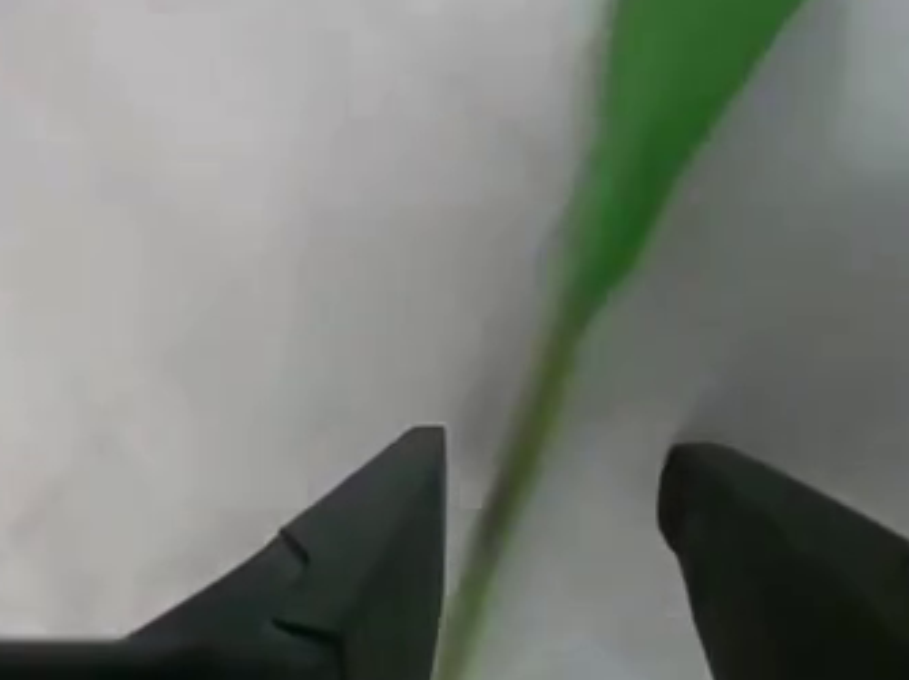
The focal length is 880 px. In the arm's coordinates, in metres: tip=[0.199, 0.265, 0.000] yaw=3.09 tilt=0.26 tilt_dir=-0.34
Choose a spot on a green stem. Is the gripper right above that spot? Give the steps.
Green stem: pixel (551, 371)
Going straight down, the gripper lands at: (574, 448)
Error right in the image ≈ -0.003 m
Error up in the image ≈ 0.010 m
Image right, in the arm's axes = (cos(yaw), sin(yaw)) = (cos(3.09), sin(3.09)) = (-0.999, 0.052)
Image up, in the arm's axes = (-sin(yaw), cos(yaw)) = (-0.052, -0.999)
Move = error right · image right + error up · image up = -0.003 · (-0.999, 0.052) + 0.010 · (-0.052, -0.999) = (0.002, -0.010) m
Target = tip + move = (0.199, 0.265) + (0.002, -0.010) = (0.201, 0.255) m
Distance to move = √(0.002² + (-0.010)²) = 0.010 m
Lined up (within 0.02 m)? 0.010 < 0.02, so yes
